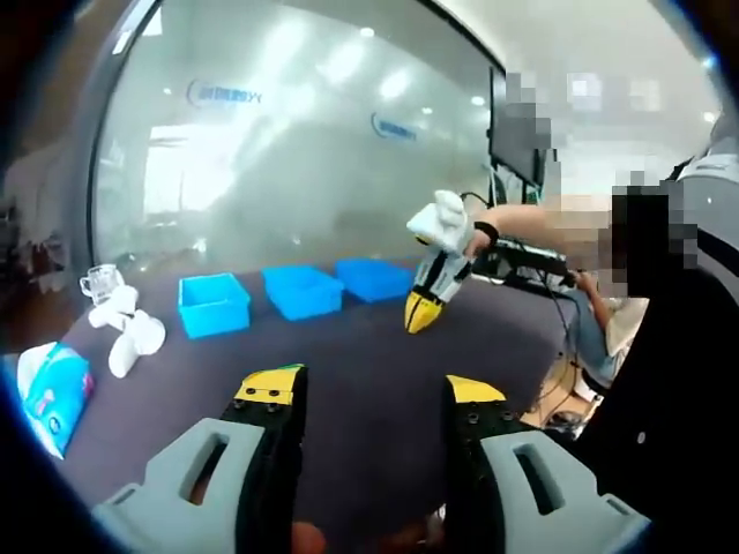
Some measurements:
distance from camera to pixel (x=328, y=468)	150 millimeters
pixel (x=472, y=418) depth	69 millimeters
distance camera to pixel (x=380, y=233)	920 millimeters
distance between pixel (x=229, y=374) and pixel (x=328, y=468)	179 millimeters
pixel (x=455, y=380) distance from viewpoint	96 millimeters
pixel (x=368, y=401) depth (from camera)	241 millimeters
